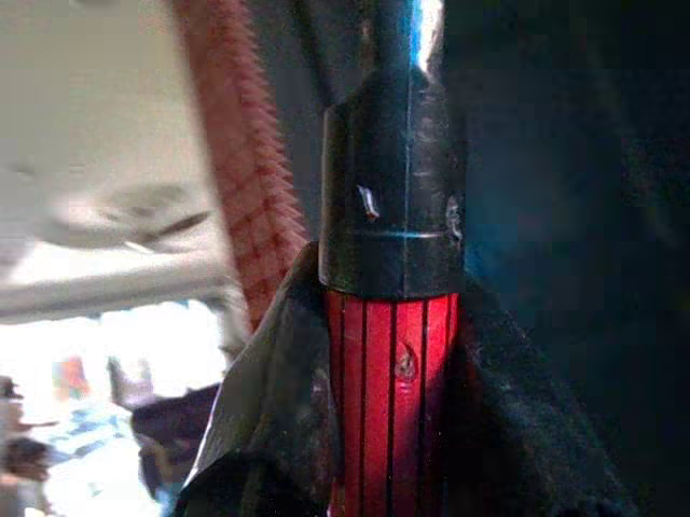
What distance separates point (416, 126) from the camera?
Options: 0.8 inches | 2.5 inches | 1.4 inches | 0.4 inches
Answer: 2.5 inches
how far away is point (416, 126) from point (416, 257)
Answer: 0.7 inches
If you stretched a string from point (418, 237) straight to point (418, 105), how long would it be?
Answer: 0.7 inches
Depth of point (416, 257) from the viewer?
Options: 0.9 inches | 1.2 inches | 1.8 inches | 2.5 inches
Answer: 2.5 inches
How far back from the lens is point (457, 181)?
Options: 5.2 inches | 2.6 inches | 10.3 inches | 20.6 inches
Answer: 2.6 inches
Point (423, 357) and point (433, 128): distance?
Options: 8.3 inches | 4.5 inches | 1.3 inches | 2.4 inches
Answer: 1.3 inches
Depth of point (423, 357) from the viewer?
Options: 1.2 inches | 2.5 inches
Answer: 2.5 inches
